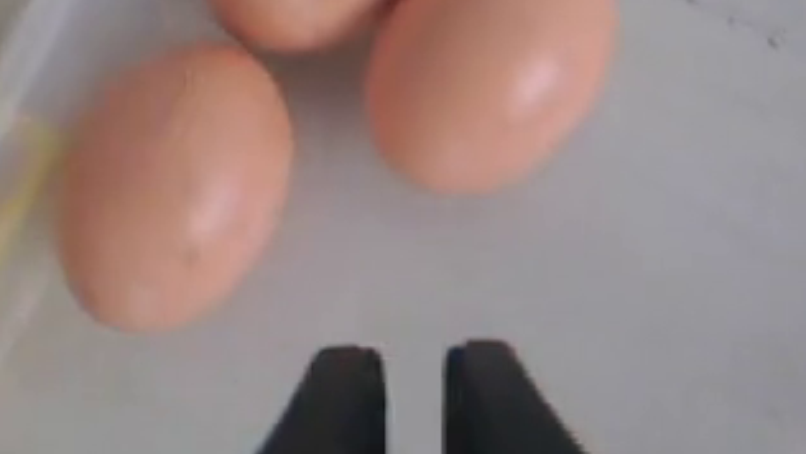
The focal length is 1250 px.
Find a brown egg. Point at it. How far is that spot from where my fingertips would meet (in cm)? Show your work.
Where the fingertips would meet: pixel (412, 443), depth: about 12.0 cm
Brown egg: pixel (177, 174), depth: about 23.2 cm
Ahead = object depth - fingertip depth = 23.2 - 12.0 = 11.2 cm
Right of the fingertips: about -4.2 cm
Down from the fingertips: about -1.8 cm
Straight-line distance = sqrt(ahead^2 + right^2 + down^2) = sqrt(11.2^2 + (-4.2)^2 + (-1.8)^2) = 12.1 cm
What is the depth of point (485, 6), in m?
0.23
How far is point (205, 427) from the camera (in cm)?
26.5
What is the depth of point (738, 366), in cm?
26.6
